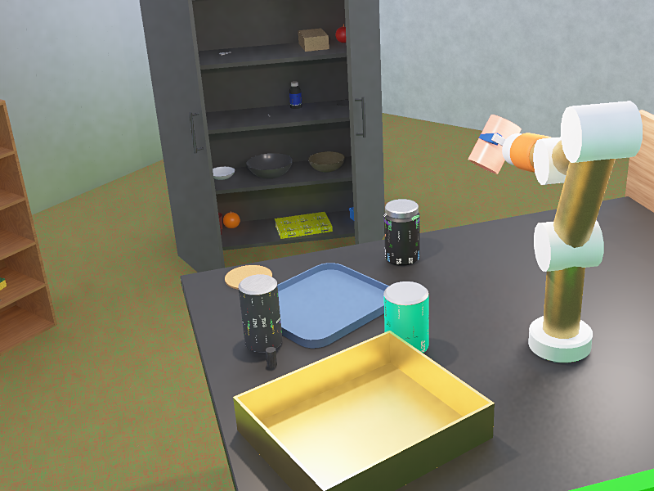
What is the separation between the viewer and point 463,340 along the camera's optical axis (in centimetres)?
145.5

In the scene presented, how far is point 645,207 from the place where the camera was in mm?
1888

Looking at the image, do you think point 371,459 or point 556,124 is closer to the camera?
point 371,459

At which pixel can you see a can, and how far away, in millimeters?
[260,313], 1413 millimeters

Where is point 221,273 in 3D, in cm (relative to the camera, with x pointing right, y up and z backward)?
(-21.4, -5.7, -171.9)

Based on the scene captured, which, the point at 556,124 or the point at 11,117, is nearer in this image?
the point at 11,117

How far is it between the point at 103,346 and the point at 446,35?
268.2cm

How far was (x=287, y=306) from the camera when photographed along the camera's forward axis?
158.2 centimetres

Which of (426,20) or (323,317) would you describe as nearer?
(323,317)

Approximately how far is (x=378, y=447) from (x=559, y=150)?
535 millimetres

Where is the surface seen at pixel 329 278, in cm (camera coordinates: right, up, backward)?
(0.4, -6.6, -166.9)

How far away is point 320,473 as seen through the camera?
1173mm

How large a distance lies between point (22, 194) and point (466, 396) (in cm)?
208.8

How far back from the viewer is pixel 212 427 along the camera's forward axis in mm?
2529

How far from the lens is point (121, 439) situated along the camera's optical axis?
8.206ft

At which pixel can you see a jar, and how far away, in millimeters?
[402, 231], 1666 millimeters

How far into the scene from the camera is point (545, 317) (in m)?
1.386

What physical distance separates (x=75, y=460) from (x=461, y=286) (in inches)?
54.51

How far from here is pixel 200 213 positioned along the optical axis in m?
3.192
